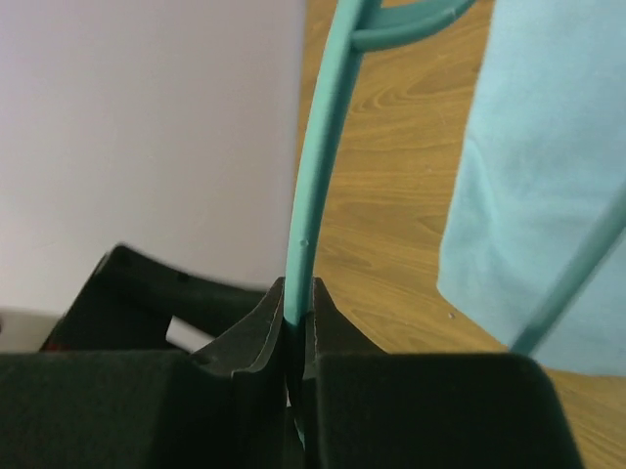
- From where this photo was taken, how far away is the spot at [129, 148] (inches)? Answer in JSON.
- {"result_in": 25.2}
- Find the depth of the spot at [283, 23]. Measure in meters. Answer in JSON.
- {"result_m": 0.725}
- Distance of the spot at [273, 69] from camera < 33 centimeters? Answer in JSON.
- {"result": false}
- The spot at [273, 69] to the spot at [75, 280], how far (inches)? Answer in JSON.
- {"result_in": 20.2}
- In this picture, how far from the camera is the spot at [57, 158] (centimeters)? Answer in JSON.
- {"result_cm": 59.7}
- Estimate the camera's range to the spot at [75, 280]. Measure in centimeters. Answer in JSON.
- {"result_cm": 63.2}
